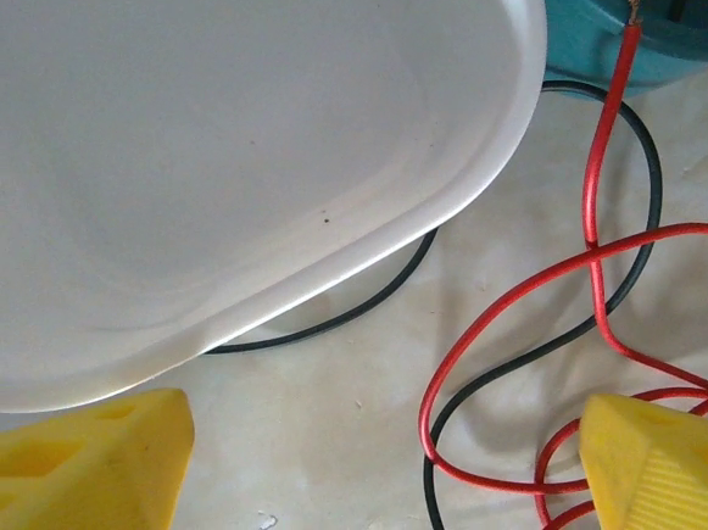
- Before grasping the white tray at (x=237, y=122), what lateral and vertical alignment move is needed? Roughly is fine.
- 2 inches left, 1 inch up
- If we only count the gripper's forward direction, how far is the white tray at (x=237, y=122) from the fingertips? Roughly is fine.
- about 4 inches
